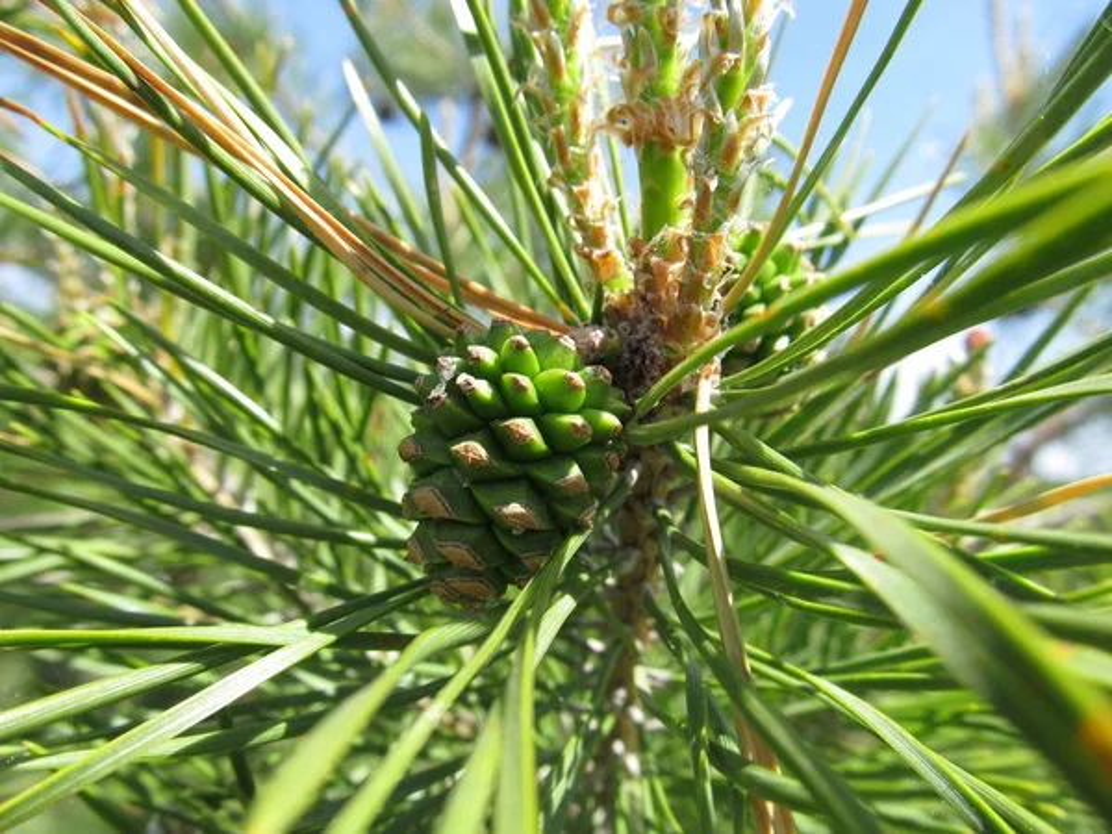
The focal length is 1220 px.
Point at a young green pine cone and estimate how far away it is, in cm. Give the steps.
Position in the image: (506, 458)
Endpoints: (451, 599), (558, 336)
Size in pixels = √((558 - 451)² + (599 - 336)²) = 284 px
Actual size ≈ 3.2 cm
Depth = focal length · actual size / size in pixels = 1220 · 3.2 / 284 = 13.7 cm
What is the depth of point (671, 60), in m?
0.137
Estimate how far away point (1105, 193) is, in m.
0.078
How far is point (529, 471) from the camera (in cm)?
13.7
